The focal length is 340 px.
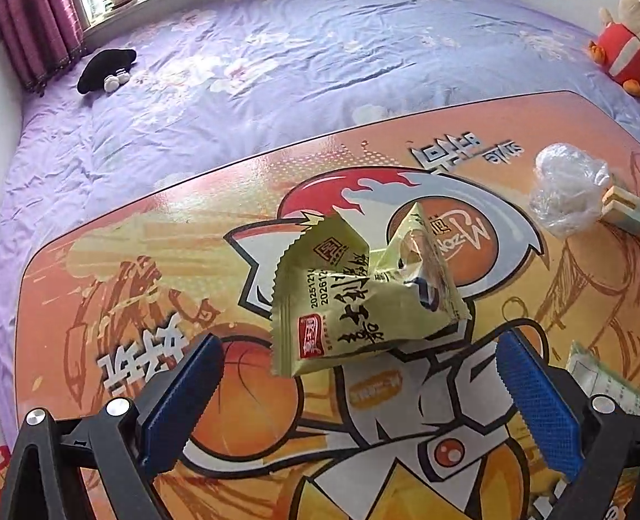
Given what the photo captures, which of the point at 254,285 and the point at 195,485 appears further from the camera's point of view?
the point at 254,285

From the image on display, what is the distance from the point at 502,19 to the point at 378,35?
1.981 ft

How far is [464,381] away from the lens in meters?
0.133

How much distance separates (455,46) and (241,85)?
634mm

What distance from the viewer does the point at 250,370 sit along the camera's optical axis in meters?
0.145

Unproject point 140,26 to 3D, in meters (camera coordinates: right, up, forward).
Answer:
(-0.811, 0.967, 1.048)

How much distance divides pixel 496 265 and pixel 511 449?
0.313ft

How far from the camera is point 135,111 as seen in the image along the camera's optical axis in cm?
74.2

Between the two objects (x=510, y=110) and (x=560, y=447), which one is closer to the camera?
(x=560, y=447)

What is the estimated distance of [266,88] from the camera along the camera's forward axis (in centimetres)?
72.8

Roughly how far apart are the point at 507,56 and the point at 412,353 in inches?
41.43

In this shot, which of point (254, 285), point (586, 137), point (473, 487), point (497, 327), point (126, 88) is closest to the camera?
point (473, 487)

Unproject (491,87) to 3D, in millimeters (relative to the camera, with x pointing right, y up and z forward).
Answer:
(414, 425, 678)

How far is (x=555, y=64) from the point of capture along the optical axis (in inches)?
29.54

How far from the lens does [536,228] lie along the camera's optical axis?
17.4 cm

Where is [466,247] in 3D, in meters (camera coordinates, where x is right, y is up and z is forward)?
(0.079, 0.006, 0.171)

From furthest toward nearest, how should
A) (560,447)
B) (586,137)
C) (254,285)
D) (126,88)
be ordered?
1. (126,88)
2. (586,137)
3. (254,285)
4. (560,447)

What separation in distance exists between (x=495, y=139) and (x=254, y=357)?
0.223 metres

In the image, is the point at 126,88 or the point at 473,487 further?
the point at 126,88

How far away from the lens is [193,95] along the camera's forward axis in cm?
74.7

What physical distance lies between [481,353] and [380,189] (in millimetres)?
111

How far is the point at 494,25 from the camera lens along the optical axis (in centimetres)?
90.5

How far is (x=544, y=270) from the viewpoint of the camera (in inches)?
6.22
